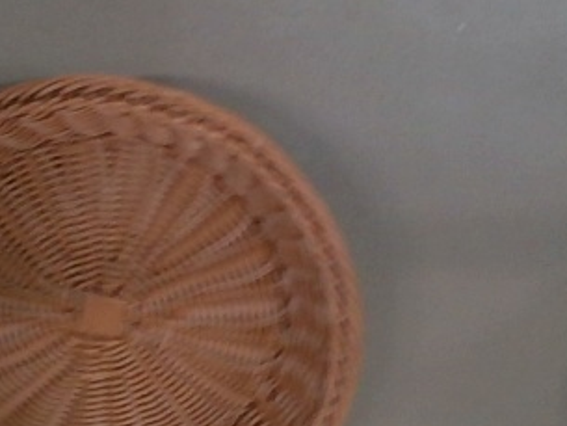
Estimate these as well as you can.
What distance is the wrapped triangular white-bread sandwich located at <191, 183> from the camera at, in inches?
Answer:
Not visible
Give the pixel coordinates of the empty wicker basket.
Answer:
<97, 317>
